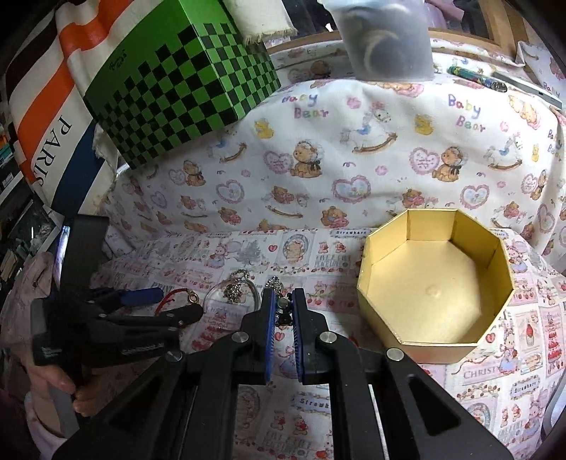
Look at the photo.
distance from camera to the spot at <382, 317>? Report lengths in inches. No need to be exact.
Estimated at 4 in.

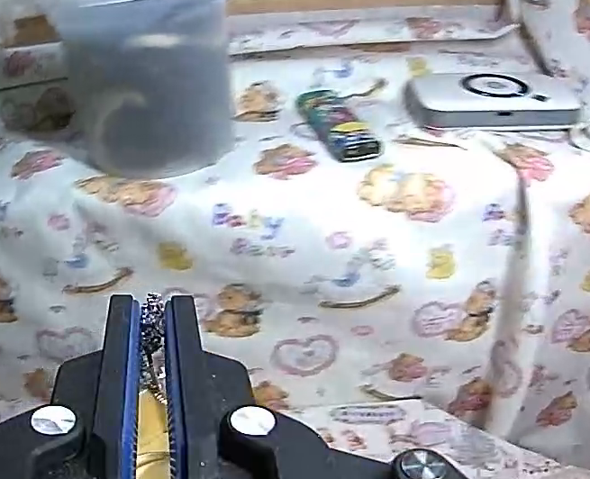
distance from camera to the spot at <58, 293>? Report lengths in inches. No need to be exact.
Estimated at 11 in.

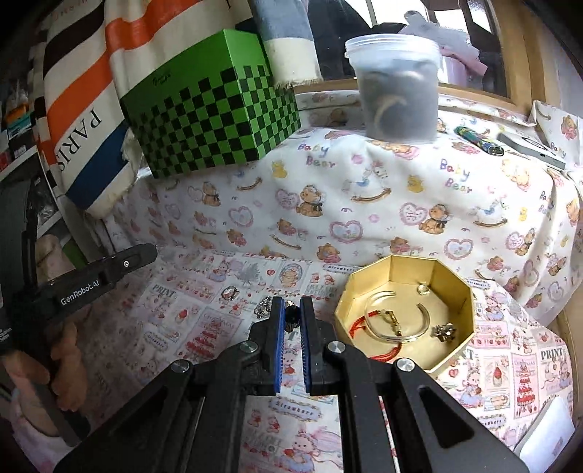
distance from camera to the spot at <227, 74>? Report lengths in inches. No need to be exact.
Estimated at 6 in.

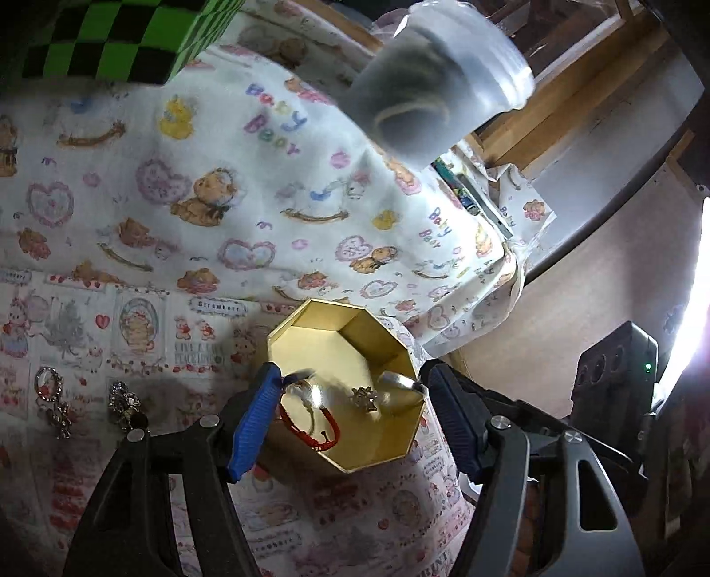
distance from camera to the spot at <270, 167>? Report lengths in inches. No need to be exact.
Estimated at 4 in.

